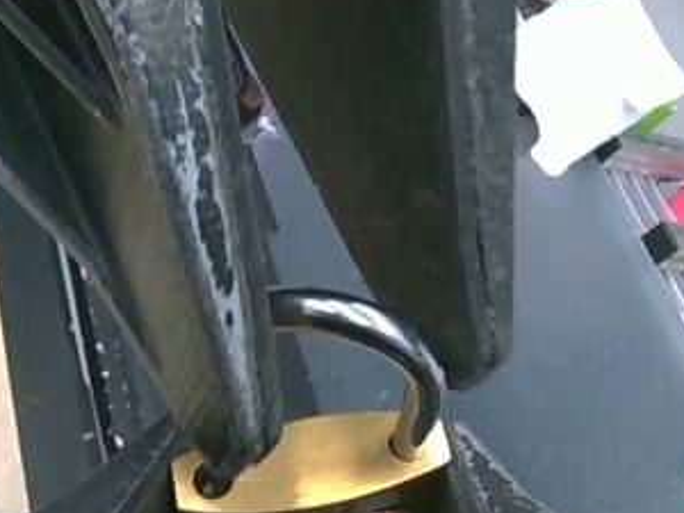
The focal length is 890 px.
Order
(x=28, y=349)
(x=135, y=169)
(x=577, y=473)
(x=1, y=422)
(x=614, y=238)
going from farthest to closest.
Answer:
(x=614, y=238), (x=577, y=473), (x=28, y=349), (x=1, y=422), (x=135, y=169)

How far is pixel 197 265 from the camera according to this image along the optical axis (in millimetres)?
79

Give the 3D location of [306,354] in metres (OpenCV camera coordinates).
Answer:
(-0.019, 0.053, 0.475)

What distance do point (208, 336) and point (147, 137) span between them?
1.9 cm

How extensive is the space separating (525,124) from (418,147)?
68.9cm

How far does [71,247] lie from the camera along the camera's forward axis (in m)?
0.10

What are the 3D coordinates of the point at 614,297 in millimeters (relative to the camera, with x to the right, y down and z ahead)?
(214, 32, 693)

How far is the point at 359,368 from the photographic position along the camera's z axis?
493 mm

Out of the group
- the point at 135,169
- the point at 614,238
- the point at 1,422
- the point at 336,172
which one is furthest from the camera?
the point at 614,238

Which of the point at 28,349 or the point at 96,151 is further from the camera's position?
the point at 28,349

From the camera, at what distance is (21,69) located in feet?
0.35

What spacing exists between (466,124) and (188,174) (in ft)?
0.10

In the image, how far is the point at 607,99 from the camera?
0.76 m

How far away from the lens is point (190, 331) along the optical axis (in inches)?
3.32

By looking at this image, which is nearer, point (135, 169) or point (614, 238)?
point (135, 169)

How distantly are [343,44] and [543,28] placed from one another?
71.6cm

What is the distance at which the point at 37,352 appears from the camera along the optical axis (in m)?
0.40

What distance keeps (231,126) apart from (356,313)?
33 mm

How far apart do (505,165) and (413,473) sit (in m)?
0.04

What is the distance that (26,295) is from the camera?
41.6 centimetres

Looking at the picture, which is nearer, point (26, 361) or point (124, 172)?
point (124, 172)

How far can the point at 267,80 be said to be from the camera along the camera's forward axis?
121mm

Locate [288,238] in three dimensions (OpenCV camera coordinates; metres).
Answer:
(-0.031, -0.010, 0.524)
